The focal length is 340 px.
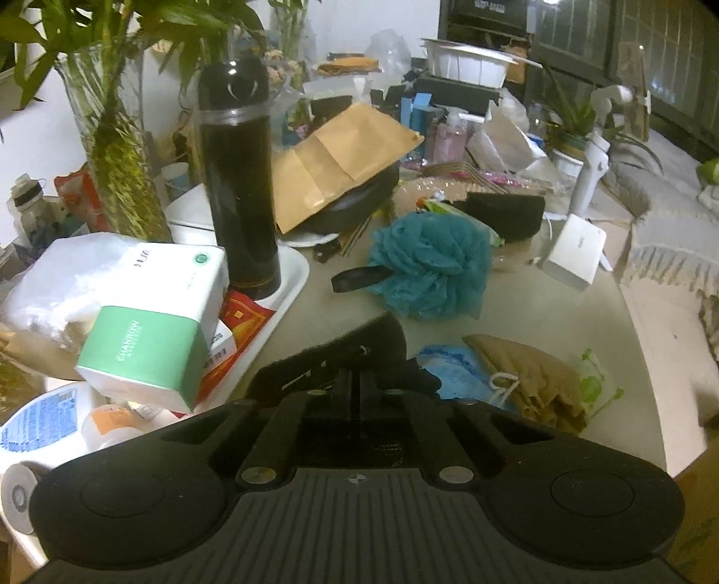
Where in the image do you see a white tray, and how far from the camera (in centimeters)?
(292,279), 36.7 centimeters

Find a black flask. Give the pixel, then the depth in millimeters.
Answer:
(240,189), 275 millimeters

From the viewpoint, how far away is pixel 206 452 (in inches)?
2.49

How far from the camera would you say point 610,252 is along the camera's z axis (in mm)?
1086

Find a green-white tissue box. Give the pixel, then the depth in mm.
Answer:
(152,332), 201 mm

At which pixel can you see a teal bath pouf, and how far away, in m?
[427,269], 0.297 m

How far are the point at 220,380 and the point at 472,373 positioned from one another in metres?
0.201

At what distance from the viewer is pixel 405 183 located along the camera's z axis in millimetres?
535

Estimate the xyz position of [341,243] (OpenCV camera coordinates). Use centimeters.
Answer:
(-1.8, -7.1, 42.6)

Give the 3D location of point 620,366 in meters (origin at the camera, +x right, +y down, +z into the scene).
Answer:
(0.314, 0.080, 0.298)

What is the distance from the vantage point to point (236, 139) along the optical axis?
243mm

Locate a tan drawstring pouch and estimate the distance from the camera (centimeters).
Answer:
[525,377], 19.3 centimeters

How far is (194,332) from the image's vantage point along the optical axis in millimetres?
213

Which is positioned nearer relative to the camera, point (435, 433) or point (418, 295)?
point (435, 433)

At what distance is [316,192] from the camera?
0.365 metres

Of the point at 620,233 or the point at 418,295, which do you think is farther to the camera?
the point at 620,233

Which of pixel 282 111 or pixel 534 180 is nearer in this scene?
pixel 282 111

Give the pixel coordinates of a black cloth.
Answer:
(332,354)

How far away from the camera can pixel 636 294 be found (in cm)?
106.0

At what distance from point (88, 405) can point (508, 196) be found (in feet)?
1.818

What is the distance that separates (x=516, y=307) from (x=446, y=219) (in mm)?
143

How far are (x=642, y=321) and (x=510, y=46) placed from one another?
120.0 centimetres

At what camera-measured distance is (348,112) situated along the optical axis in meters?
0.423
